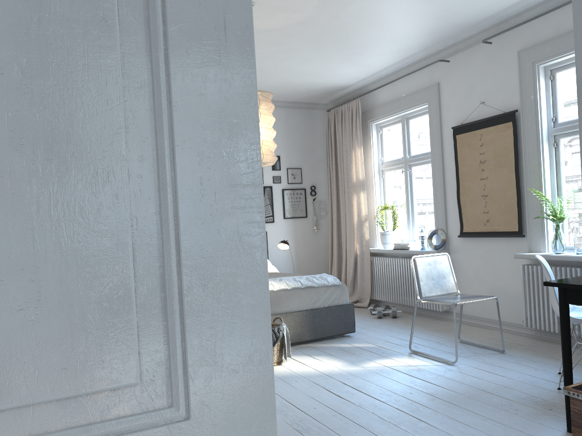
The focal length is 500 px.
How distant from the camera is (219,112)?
2.22 feet

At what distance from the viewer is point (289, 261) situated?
23.1ft

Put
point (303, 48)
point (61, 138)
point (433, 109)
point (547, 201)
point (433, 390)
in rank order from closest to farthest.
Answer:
point (61, 138), point (433, 390), point (547, 201), point (303, 48), point (433, 109)

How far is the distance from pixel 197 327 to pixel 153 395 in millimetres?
100

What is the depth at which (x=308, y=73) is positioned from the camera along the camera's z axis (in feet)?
18.8

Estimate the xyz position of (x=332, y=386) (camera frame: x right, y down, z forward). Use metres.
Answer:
(0.28, 1.09, 3.44)

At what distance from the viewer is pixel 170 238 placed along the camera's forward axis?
0.65m

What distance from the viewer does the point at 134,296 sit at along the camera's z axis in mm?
632

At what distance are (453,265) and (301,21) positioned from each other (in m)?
2.89

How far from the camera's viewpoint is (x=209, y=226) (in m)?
0.67

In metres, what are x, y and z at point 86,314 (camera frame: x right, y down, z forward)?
(-0.24, 0.10, 0.60)

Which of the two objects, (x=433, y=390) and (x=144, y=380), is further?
(x=433, y=390)

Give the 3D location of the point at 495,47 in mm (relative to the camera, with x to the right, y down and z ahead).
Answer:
(1901, -1666, 4677)

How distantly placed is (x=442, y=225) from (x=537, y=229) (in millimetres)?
1154

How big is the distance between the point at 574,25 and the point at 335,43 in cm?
342

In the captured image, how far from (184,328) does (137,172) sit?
0.68 feet

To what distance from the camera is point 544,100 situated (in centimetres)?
431

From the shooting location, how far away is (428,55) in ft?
17.4

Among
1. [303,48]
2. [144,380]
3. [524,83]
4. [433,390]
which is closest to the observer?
[144,380]

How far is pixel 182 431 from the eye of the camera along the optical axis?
647mm

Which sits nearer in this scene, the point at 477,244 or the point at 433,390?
the point at 433,390

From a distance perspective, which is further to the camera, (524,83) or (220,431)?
(524,83)

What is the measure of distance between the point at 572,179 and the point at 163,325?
173 inches
